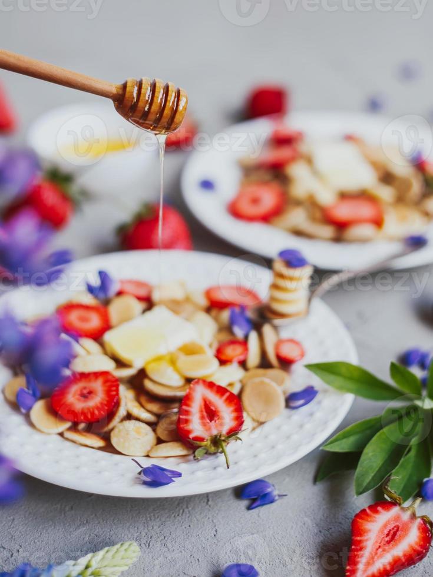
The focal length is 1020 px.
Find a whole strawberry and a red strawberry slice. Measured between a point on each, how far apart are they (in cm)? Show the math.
Whole strawberry: pixel (50, 199), depth ≈ 72.3 cm
Red strawberry slice: pixel (209, 418), depth ≈ 51.6 cm
Gap in the image plane ≈ 17.2 cm
Depth gap = 72.3 - 51.6 = 20.7 cm
Straight-line distance = √(gap in the image plane² + depth gap²) = √(17.2² + 20.7²) = 26.9 cm
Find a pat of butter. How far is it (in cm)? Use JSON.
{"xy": [148, 337], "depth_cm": 57.3}
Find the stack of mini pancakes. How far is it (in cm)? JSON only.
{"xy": [290, 285], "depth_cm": 60.6}
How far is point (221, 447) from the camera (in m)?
0.507
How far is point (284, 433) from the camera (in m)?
0.532
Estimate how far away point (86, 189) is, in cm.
74.8
